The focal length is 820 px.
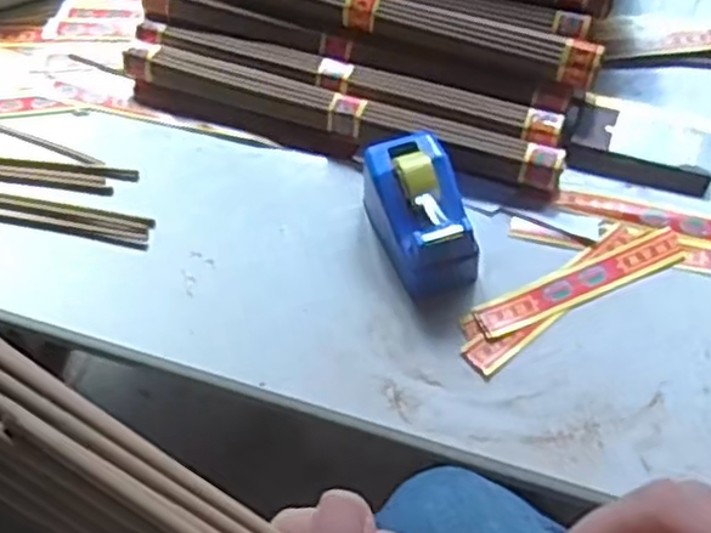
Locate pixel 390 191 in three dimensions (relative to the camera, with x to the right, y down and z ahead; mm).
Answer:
(23, -49, 540)

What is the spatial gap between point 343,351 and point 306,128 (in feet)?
0.610

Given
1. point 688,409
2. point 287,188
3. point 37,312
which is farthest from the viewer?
point 287,188

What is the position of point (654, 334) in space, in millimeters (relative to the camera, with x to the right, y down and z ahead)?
(190, 43, 525)

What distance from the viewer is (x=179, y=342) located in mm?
534

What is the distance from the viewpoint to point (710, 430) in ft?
1.591

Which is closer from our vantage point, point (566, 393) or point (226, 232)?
point (566, 393)

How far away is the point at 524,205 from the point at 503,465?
7.45 inches

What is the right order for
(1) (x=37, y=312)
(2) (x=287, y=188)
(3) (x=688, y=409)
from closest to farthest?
(3) (x=688, y=409) < (1) (x=37, y=312) < (2) (x=287, y=188)

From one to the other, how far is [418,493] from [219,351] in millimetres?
158

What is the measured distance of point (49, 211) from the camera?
603 millimetres

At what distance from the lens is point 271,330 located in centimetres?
54.4

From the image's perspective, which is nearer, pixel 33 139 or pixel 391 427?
pixel 391 427

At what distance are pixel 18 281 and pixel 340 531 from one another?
42.9cm

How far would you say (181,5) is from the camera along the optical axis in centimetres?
66.9

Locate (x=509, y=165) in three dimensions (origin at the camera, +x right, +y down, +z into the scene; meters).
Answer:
(0.108, -0.071, 0.581)

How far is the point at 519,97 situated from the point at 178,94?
0.266 metres

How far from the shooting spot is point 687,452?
1.574ft

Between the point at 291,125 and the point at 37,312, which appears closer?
the point at 37,312

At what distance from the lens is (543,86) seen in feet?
1.988

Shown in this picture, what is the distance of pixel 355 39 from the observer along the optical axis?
2.093 ft

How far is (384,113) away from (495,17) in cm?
11.4

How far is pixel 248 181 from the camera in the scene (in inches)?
23.93
